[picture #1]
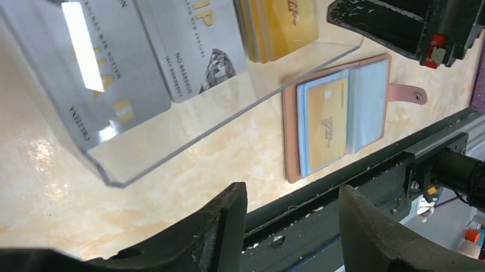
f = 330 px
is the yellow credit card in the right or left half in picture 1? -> right
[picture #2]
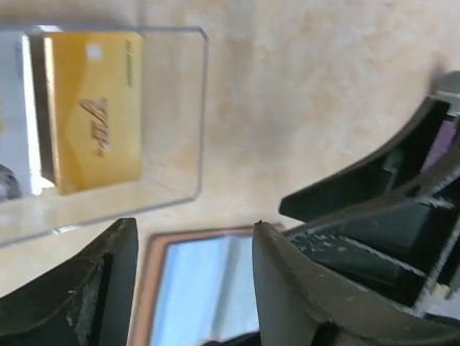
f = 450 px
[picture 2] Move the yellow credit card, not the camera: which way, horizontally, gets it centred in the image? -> right
